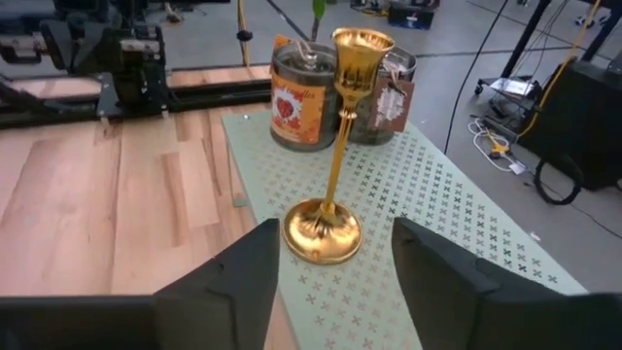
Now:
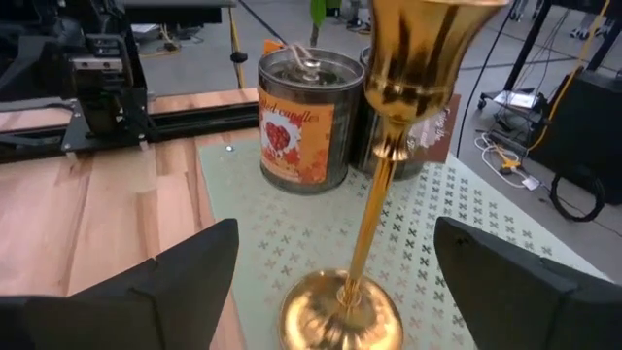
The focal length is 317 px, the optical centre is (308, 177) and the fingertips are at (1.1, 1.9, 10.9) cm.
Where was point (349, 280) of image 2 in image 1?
[327, 198]
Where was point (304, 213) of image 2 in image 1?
[302, 164]
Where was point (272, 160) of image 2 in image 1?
[280, 126]
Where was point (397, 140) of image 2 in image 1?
[352, 108]
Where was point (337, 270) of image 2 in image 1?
[321, 198]
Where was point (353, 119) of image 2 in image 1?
[338, 98]
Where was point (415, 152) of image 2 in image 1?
[382, 123]
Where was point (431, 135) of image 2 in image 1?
[393, 111]
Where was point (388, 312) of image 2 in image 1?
[352, 220]
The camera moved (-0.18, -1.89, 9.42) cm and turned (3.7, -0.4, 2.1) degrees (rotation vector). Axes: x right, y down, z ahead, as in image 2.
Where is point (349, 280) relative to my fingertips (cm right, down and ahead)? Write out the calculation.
Same point in image 1: (327, 198)
Lens distortion: small
With the camera's turn undone = (327, 198) rotated by (-3.7, 0.4, -2.1) degrees = (330, 218)
Disparity in y = 218 − 280 = -62 px
Pixels from centre = 218 − 177 = 41 px
Depth = (focal length × move down − pixels from centre × move ahead) / disparity = (317 × (-1.89) − 41 × 9.42) / (-62) = (-599.13 − 386.22) / (-62) = -985.35 / (-62) = 15.9 cm
Right of the camera = (x − centre x) × depth / focal length = (349 − 308) × 15.9 / 317 = 2.1 cm
Down from the camera = (y − centre y) × depth / focal length = (280 − 177) × 15.9 / 317 = 5.2 cm
From the fingertips = (right, down, depth) − fingertips = (2.1, 5.2, 15.9) − (1.1, 1.9, 10.9) = (1.0, 3.3, 5.0) cm
Is that point where the fingertips would close? no
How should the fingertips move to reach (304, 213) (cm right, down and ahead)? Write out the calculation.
Same point in image 1: (302, 164)
Lens distortion: small
With the camera's turn undone = (302, 164) rotated by (-3.7, 0.4, -2.1) degrees = (304, 185)
Disparity in y = 185 − 213 = -28 px
Pixels from centre = 185 − 177 = 8 px
Depth = (focal length × move down − pixels from centre × move ahead) / disparity = (317 × (-1.89) − 8 × 9.42) / (-28) = (-599.13 − 75.36) / (-28) = -674.49 / (-28) = 24.1 cm
Right of the camera = (x − centre x) × depth / focal length = (304 − 308) × 24.1 / 317 = -0.3 cm
Down from the camera = (y − centre y) × depth / focal length = (213 − 177) × 24.1 / 317 = 2.7 cm
From the fingertips = (right, down, depth) − fingertips = (-0.3, 2.7, 24.1) − (1.1, 1.9, 10.9) = (-1.4, 0.8, 13.2) cm
Is that point where the fingertips would close? no
